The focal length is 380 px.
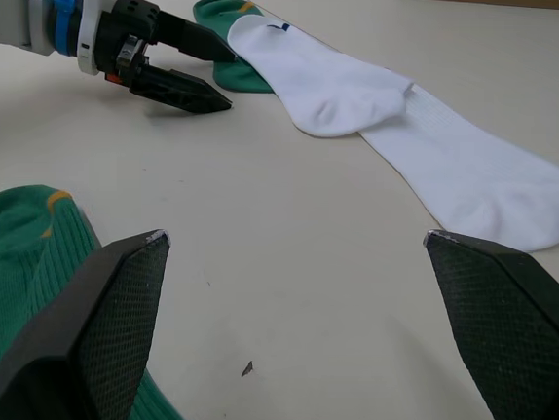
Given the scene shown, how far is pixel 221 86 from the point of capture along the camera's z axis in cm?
31.8

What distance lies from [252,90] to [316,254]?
17.4cm

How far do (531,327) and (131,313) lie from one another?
7.4 cm

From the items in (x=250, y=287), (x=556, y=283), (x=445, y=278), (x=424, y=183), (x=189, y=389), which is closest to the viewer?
(x=556, y=283)

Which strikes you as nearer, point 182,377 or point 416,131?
point 182,377

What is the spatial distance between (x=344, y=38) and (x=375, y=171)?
0.698ft

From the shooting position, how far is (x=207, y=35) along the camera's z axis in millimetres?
322

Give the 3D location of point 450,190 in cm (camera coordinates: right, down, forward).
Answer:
(10.2, -1.2, 22.8)

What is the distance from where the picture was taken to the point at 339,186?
0.235 metres

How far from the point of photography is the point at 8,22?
26.0 cm

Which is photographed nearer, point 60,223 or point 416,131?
point 60,223

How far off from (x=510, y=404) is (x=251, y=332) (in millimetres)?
112

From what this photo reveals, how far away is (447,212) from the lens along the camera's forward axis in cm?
21.6

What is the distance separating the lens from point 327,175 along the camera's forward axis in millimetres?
242

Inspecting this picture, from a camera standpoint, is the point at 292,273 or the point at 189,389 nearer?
the point at 189,389

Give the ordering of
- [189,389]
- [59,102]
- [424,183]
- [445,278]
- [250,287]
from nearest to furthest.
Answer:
1. [445,278]
2. [189,389]
3. [250,287]
4. [424,183]
5. [59,102]

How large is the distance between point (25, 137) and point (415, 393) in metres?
0.297

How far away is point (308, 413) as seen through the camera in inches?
5.69

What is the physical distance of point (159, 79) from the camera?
27.1cm

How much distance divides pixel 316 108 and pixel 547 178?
15.5 centimetres

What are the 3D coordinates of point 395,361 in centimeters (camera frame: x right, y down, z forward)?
(4.7, 6.1, 15.6)

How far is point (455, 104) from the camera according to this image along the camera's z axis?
0.989 ft

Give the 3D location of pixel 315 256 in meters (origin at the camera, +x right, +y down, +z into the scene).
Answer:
(0.018, 0.024, 0.197)
